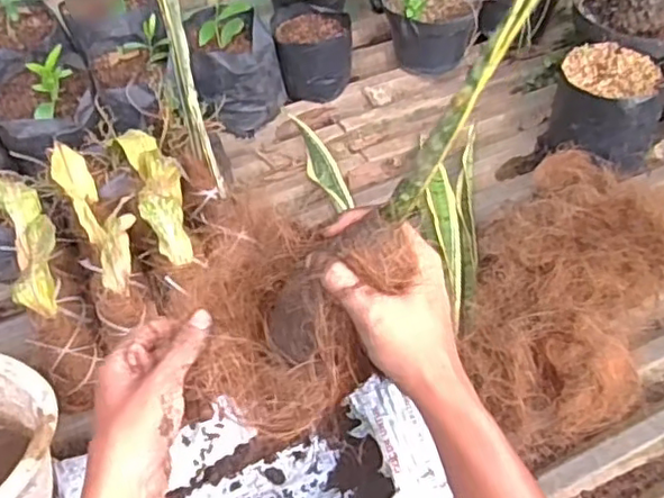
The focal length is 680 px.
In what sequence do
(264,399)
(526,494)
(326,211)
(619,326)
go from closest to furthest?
1. (526,494)
2. (264,399)
3. (619,326)
4. (326,211)

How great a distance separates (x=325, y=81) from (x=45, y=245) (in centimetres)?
54.7

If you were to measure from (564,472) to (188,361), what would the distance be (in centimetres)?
51.9

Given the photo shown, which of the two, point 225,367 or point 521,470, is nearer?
point 521,470

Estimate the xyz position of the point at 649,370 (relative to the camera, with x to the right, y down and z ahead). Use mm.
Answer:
(405, 155, 853)

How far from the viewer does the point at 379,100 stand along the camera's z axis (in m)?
1.19

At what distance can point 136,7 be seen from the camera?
1.10 m

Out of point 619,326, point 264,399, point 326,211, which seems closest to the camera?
point 264,399

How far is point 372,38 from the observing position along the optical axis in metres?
1.31

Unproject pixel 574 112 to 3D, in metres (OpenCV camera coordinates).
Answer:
(0.360, -0.202, 1.002)

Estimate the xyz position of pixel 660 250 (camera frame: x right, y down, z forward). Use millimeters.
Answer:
(432, 1, 883)

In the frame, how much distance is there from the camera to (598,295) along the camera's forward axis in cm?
84.5

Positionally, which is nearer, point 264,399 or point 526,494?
point 526,494

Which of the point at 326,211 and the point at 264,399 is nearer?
the point at 264,399

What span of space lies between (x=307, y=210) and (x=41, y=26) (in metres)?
0.52

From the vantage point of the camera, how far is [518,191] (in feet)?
3.32

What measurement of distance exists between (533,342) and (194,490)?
423 millimetres

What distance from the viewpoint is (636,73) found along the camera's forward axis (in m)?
0.99

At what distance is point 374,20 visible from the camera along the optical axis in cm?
131.7

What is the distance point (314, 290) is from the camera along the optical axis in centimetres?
44.2

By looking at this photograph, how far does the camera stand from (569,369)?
79.7 centimetres

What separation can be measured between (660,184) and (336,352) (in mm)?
783

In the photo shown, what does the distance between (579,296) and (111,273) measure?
22.63 inches
